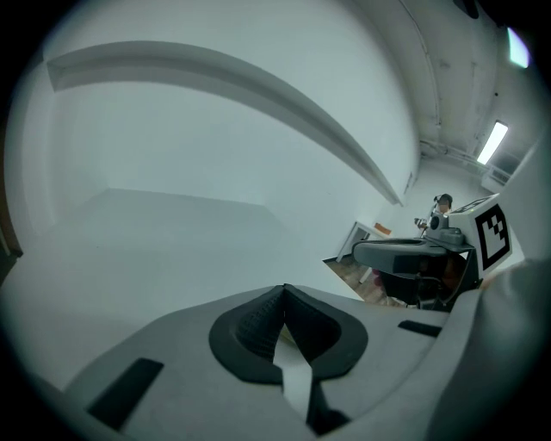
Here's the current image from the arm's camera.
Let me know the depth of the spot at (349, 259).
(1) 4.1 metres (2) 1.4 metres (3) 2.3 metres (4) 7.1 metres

3

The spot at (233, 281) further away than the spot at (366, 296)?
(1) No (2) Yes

1

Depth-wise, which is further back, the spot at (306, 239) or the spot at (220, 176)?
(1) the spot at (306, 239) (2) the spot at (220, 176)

1

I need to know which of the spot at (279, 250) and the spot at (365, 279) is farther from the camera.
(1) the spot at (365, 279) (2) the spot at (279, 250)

1

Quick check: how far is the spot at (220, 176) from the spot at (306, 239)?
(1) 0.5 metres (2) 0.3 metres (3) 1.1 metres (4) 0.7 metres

3

